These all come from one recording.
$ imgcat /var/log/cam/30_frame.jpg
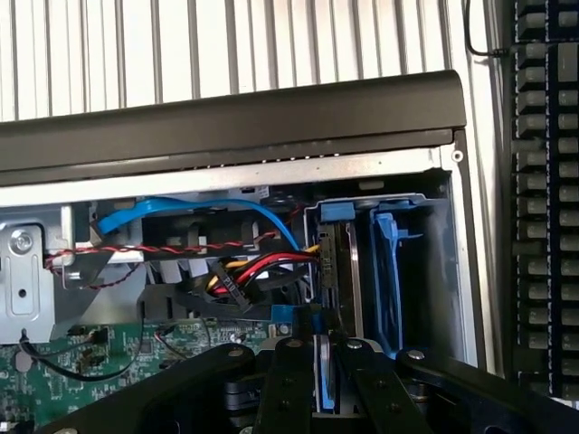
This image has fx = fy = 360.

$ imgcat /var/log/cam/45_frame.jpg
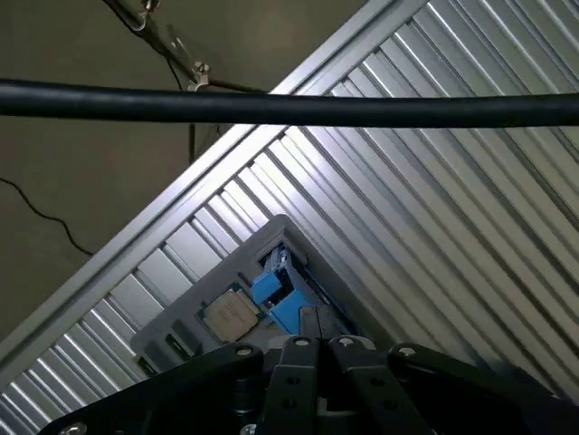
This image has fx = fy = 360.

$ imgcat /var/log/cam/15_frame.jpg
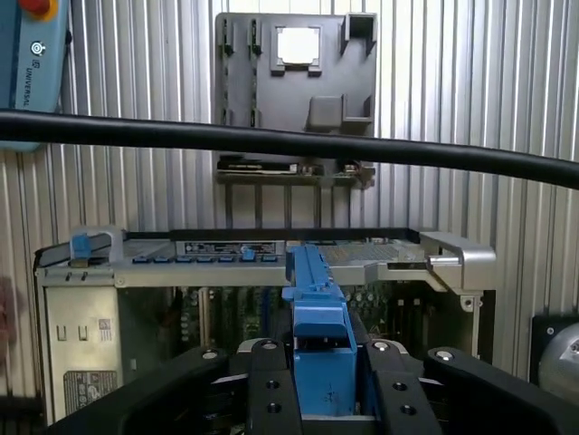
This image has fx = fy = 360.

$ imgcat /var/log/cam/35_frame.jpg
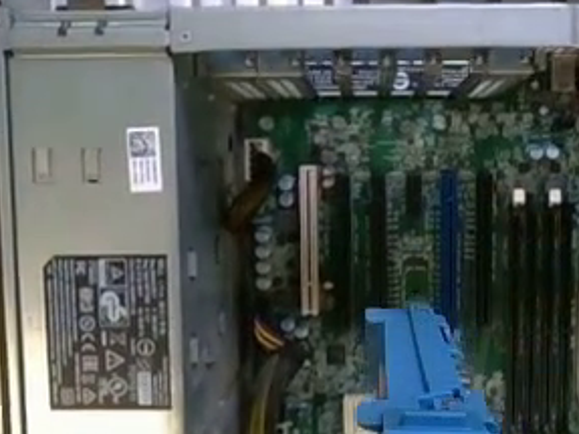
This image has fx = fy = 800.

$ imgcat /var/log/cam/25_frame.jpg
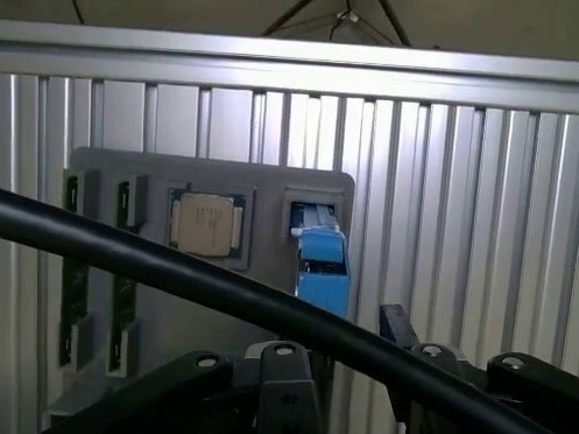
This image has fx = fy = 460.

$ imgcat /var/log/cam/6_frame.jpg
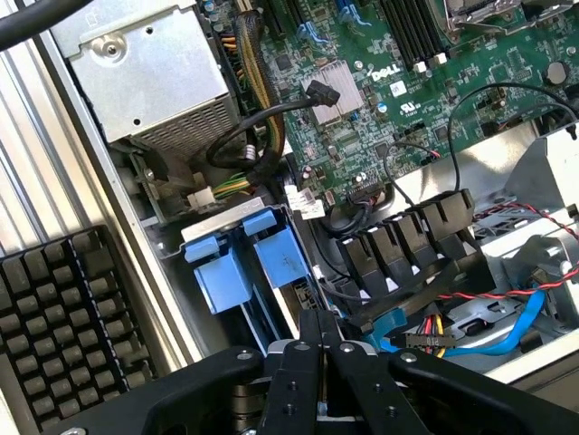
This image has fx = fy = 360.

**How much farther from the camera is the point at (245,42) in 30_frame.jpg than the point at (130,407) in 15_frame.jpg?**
27.7 centimeters.

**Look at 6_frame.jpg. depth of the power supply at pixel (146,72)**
Approx. 16.7 centimeters.

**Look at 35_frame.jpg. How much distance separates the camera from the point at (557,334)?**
Approx. 45.9 centimeters.

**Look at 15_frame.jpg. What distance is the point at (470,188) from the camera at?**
Approx. 47.8 centimeters.

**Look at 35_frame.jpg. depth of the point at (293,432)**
Approx. 47.9 centimeters.

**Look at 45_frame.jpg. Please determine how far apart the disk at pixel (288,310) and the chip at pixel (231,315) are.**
Approx. 16.2 centimeters.

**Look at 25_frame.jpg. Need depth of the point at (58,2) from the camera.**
Approx. 116.2 centimeters.

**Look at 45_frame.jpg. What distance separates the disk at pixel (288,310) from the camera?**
Approx. 19.0 centimeters.

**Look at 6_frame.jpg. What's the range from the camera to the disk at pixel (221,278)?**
Approx. 18.4 centimeters.

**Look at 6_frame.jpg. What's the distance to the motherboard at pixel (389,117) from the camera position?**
Approx. 32.7 centimeters.

